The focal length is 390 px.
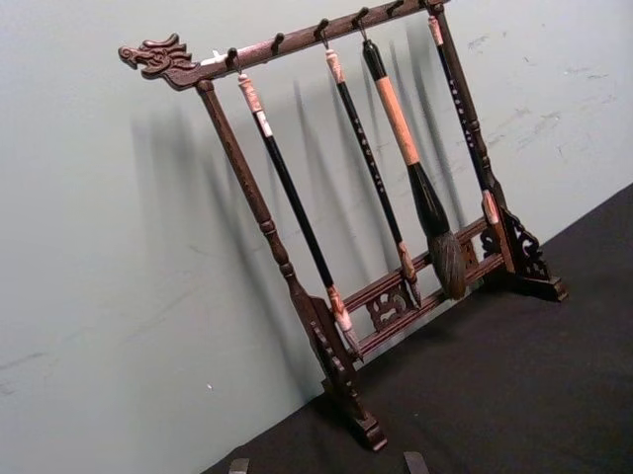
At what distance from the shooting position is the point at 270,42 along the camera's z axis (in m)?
0.282

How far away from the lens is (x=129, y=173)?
334mm

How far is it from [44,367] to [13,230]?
124 mm

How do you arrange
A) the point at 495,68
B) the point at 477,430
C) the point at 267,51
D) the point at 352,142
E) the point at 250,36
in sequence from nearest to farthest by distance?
the point at 267,51 → the point at 477,430 → the point at 250,36 → the point at 352,142 → the point at 495,68

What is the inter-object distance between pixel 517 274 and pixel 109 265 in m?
0.404

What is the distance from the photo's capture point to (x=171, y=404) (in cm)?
38.1

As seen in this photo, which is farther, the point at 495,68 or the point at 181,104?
the point at 495,68

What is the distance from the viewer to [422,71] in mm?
404

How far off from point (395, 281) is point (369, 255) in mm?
79

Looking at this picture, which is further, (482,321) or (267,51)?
(482,321)

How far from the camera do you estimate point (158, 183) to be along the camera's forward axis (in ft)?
1.127

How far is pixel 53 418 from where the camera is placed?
34.9 cm

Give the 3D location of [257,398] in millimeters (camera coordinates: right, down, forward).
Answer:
(-63, 176, 408)

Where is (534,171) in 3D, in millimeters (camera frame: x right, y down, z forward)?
(268, -74, 480)

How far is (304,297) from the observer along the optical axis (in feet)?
1.017

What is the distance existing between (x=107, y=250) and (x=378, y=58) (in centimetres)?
28.8

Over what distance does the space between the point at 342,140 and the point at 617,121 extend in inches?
15.60

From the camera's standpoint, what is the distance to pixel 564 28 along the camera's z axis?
17.97 inches

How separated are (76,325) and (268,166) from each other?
22.2 cm

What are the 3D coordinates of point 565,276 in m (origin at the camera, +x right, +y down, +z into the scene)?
(0.272, 0.049, 0.425)

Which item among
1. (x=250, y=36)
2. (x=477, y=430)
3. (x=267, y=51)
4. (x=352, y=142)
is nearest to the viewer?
(x=267, y=51)

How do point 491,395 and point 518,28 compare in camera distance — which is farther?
point 518,28

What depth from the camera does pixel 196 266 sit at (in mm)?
367
